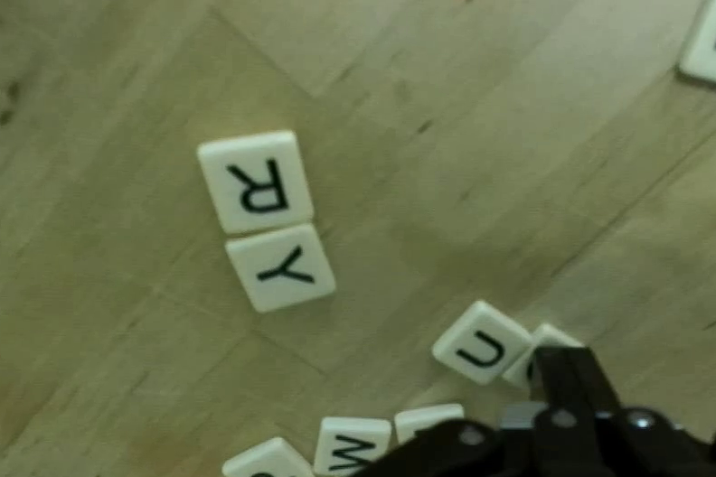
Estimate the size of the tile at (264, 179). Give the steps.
True size ≈ 1.9 cm
Edges: (209, 191), (304, 172)
Size in the image = √((304 - 209)² + (191 - 172)²) = 97 px
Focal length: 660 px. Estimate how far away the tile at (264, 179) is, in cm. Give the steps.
Depth = focal length · true size / size in the image = 660 · 1.9 / 97 = 12.9 cm
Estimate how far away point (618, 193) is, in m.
0.150
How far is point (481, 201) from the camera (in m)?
0.146
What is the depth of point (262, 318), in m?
0.154
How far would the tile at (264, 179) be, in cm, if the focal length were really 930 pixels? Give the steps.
Depth = focal length · true size / size in the image = 930 · 1.9 / 97 = 18.2 cm
